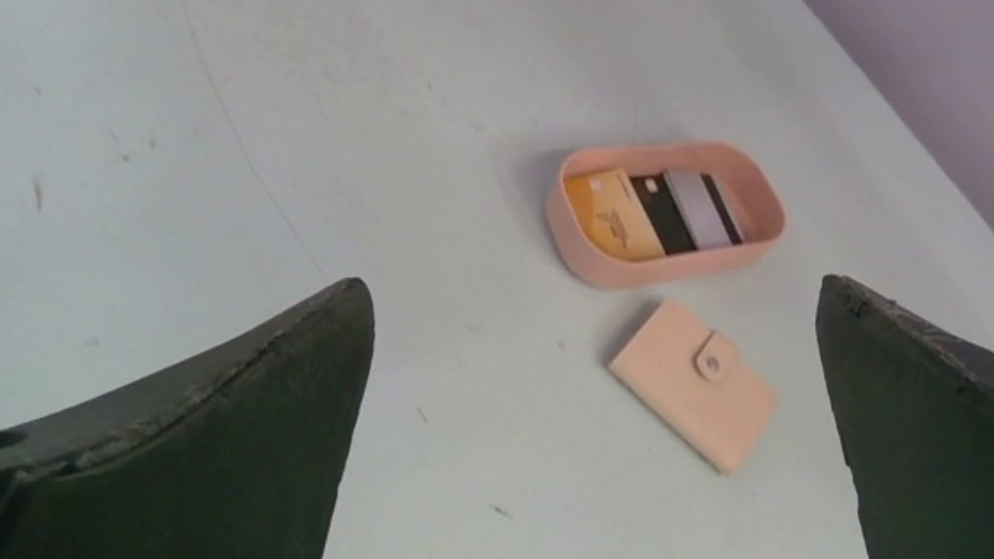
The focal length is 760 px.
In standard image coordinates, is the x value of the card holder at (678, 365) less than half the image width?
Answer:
no
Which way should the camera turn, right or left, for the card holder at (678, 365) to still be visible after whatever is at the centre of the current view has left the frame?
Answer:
right
